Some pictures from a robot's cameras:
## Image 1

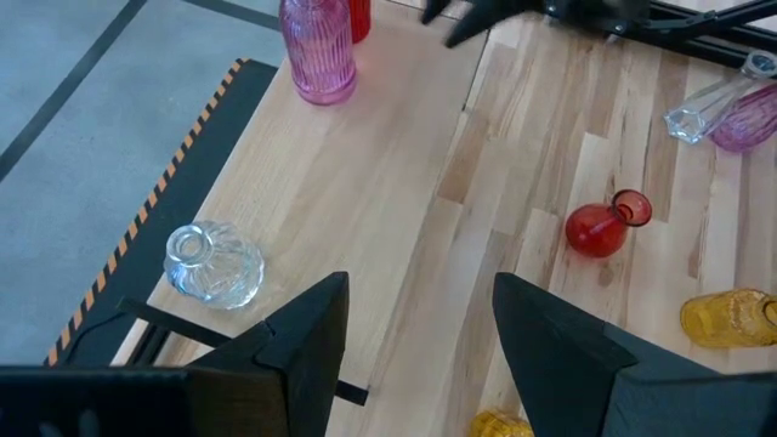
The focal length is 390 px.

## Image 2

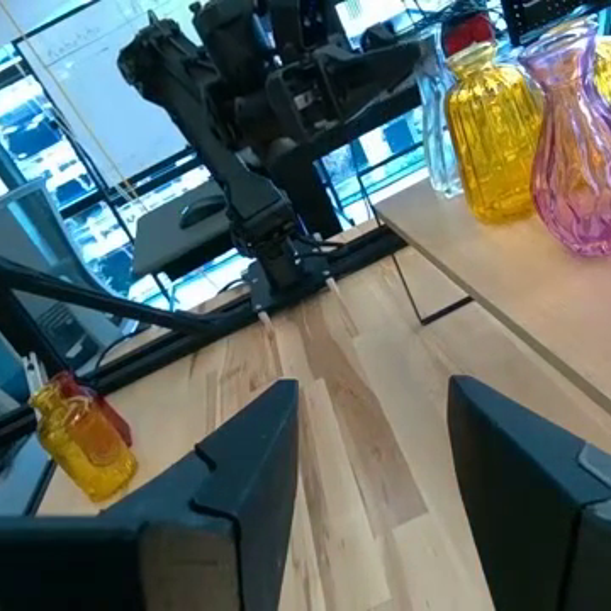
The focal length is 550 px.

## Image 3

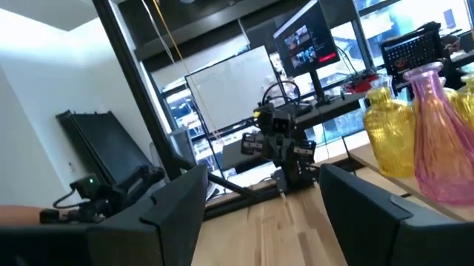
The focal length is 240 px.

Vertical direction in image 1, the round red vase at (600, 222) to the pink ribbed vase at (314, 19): up.
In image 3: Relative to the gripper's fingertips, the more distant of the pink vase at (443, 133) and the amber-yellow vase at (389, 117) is the amber-yellow vase.
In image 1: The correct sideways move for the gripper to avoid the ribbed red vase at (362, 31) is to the right.
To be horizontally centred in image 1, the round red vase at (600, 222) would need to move left.
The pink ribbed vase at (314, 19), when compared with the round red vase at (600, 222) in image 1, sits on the left.
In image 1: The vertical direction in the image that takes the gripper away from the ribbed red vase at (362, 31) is down.
